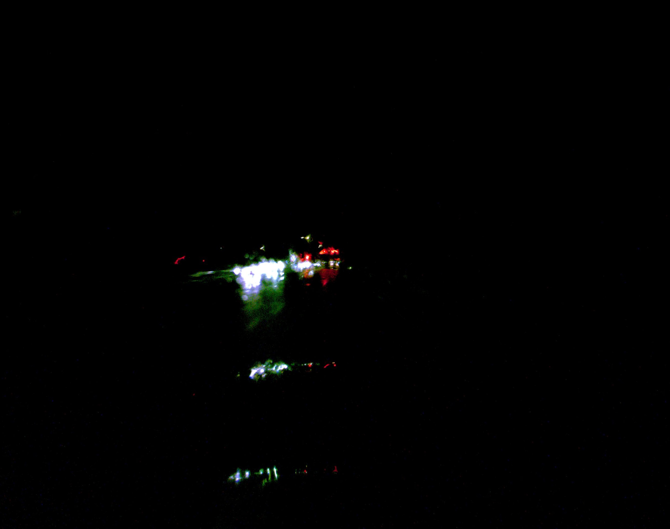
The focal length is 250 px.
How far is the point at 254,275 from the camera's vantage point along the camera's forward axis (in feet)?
123

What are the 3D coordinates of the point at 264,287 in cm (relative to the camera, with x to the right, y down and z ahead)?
(-474, 154, 1570)

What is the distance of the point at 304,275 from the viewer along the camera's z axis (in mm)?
56274

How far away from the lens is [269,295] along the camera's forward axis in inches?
471

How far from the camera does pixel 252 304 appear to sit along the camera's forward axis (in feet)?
31.1

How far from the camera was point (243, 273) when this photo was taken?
37.0 m

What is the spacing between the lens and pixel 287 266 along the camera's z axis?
183 ft

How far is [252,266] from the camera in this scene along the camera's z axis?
3739 centimetres

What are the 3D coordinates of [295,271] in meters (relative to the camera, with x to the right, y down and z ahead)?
(-9.88, 1.75, 56.04)

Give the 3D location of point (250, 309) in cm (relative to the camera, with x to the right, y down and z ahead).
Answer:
(-293, 152, 820)

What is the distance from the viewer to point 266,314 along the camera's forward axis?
24.8 feet

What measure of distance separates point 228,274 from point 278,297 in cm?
2885

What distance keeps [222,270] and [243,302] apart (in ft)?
121

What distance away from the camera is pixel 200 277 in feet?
95.1
